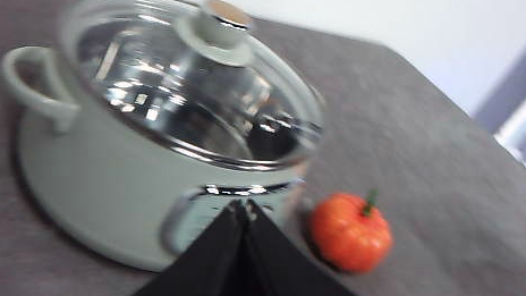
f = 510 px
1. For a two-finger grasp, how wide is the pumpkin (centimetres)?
8.5 centimeters
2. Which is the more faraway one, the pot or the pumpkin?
The pumpkin
